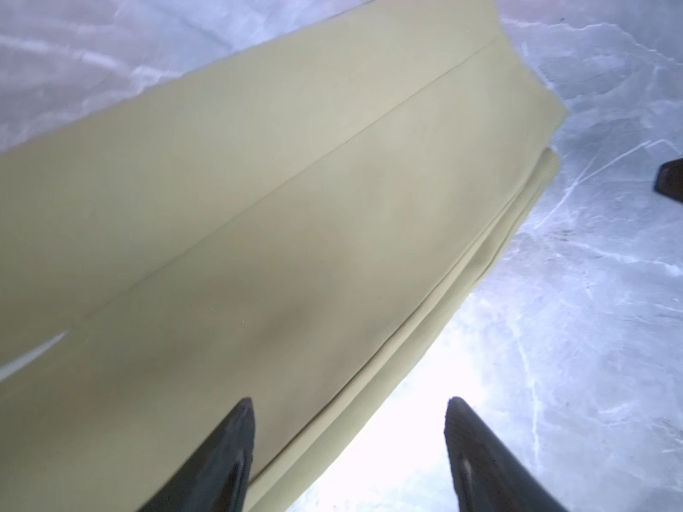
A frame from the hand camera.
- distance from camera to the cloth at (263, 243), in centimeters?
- approximately 18.1 cm
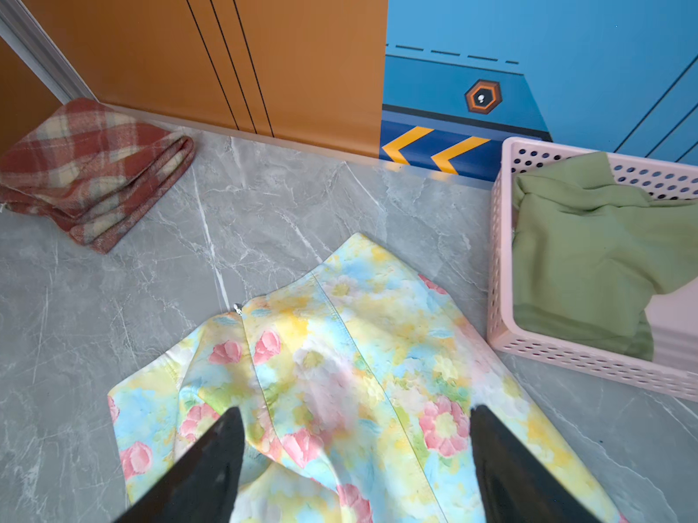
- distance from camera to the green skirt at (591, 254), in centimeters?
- approximately 31.9 cm
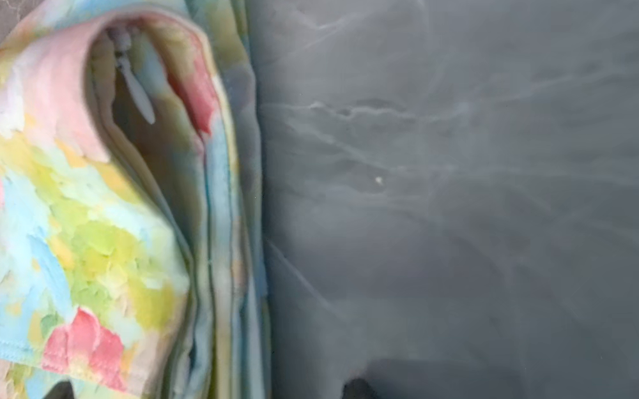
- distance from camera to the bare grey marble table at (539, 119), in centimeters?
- approximately 8.9 cm
